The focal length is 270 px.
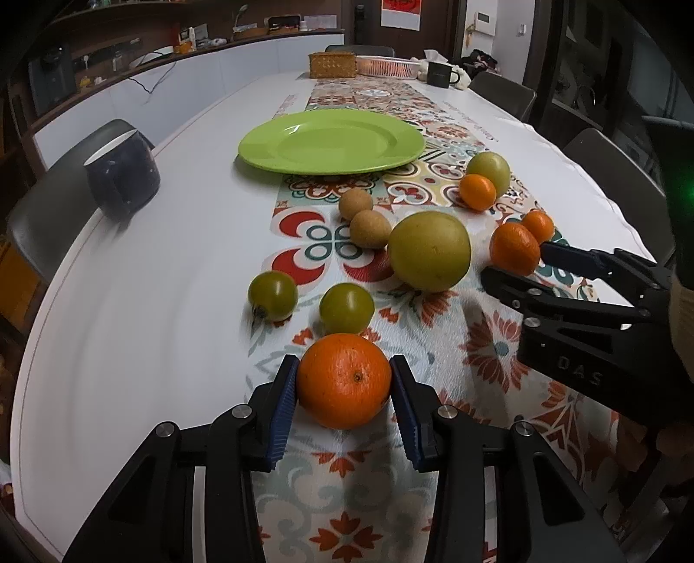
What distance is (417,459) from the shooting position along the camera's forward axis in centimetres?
6.3

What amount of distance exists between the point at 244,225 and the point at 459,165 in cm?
25.5

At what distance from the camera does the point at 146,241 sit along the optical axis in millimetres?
200

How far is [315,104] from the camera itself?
0.435 metres

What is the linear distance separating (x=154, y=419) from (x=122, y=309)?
0.323ft

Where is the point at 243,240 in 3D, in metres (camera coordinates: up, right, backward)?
(0.042, -0.078, -0.194)

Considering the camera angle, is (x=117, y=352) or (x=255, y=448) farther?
(x=117, y=352)

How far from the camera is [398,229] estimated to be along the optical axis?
0.145 metres

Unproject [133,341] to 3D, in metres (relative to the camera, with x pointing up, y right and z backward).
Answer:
(-0.033, -0.146, -0.141)

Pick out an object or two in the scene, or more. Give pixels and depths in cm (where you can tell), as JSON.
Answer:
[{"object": "empty green plate", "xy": [391, 152], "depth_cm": 26.3}, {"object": "large yellow-green pear", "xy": [428, 251], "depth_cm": 13.3}, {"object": "dark blue mug", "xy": [122, 182]}]

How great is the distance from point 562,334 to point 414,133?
29.8cm

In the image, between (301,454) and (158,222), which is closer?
(301,454)

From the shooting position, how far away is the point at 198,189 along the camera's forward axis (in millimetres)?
246

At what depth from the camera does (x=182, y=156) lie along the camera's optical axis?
0.316 meters

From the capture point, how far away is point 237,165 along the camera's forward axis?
10.76 inches

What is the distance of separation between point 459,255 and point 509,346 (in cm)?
6.8

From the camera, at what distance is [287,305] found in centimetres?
14.2

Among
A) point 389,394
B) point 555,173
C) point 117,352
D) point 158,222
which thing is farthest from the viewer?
point 555,173
